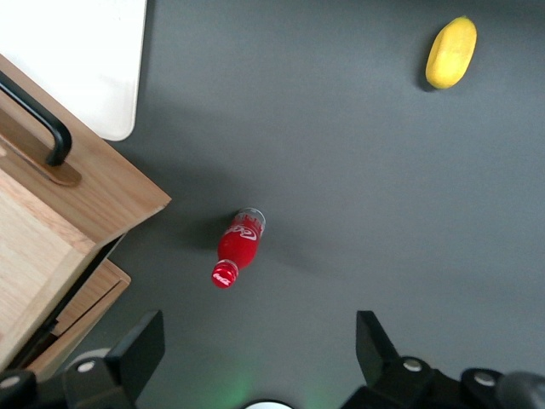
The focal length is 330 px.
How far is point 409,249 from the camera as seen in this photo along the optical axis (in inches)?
21.84

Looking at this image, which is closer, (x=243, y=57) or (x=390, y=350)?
(x=390, y=350)

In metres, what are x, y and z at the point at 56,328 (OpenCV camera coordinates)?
(-0.298, 0.168, 0.440)

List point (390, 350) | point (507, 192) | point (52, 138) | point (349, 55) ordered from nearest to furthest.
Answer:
point (390, 350)
point (52, 138)
point (349, 55)
point (507, 192)

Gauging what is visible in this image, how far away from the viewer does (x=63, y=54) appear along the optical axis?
494 mm

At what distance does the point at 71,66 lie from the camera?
49.8 centimetres

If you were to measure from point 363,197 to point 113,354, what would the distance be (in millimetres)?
471

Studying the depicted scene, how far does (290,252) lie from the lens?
57.1 centimetres

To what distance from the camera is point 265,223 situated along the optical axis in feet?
1.825

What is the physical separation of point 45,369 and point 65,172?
303 millimetres

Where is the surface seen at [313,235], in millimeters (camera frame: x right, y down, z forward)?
(63, 52, 559)

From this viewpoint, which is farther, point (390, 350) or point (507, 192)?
point (507, 192)

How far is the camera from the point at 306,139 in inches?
20.14

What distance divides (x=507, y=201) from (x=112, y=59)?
653 millimetres

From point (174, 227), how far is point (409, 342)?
48.1cm

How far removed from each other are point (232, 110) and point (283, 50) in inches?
4.52

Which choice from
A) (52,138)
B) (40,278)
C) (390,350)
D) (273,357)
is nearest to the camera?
(390,350)

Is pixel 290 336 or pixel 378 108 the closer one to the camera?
pixel 378 108

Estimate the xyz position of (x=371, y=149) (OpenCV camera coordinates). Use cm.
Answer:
(14.8, -8.6, 51.0)

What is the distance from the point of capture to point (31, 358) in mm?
394

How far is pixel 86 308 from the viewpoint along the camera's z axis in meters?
0.497

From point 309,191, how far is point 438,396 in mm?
453

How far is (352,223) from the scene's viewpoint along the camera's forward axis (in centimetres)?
54.8
